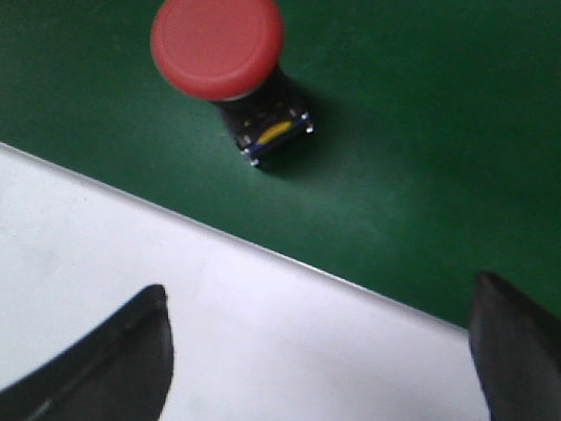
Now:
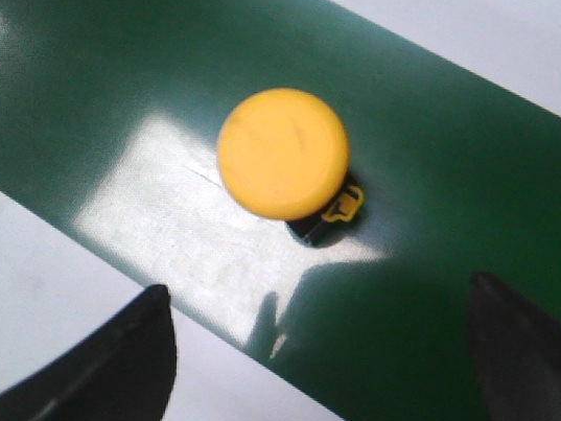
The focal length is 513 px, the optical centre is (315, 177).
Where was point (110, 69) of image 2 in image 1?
[95, 11]
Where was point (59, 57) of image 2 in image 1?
[43, 10]
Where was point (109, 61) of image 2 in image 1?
[92, 4]
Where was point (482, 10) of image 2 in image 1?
out of view
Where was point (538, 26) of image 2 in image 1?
out of view
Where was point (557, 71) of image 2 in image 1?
out of view
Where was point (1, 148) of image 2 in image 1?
out of view
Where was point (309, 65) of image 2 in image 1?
out of view
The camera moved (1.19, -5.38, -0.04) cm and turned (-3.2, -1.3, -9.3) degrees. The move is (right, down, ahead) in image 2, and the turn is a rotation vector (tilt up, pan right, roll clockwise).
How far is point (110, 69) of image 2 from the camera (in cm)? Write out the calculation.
Same point in image 1: (95, 11)
Lens distortion: small
Corrected for the turn = (95, 11) rotated by (3.2, 1.3, 9.3) degrees = (136, -53)
Disparity in y = -53 - 69 = -122 px
Pixels from centre = -53 - 177 = -230 px
Depth = (focal length * move down - pixels from centre * move ahead) / disparity = (513 * (-5.38) - (-230) * (-0.04)) / (-122) = (-2759.94 - 9.2) / (-122) = -2769.14 / (-122) = 22.7 cm
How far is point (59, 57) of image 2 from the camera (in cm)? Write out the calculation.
Same point in image 1: (43, 10)
Lens distortion: small
Corrected for the turn = (43, 10) rotated by (3.2, 1.3, 9.3) degrees = (85, -62)
Disparity in y = -62 - 57 = -119 px
Pixels from centre = -62 - 177 = -239 px
Depth = (focal length * move down - pixels from centre * move ahead) / disparity = (513 * (-5.38) - (-239) * (-0.04)) / (-119) = (-2759.94 - 9.56) / (-119) = -2769.5 / (-119) = 23.3 cm
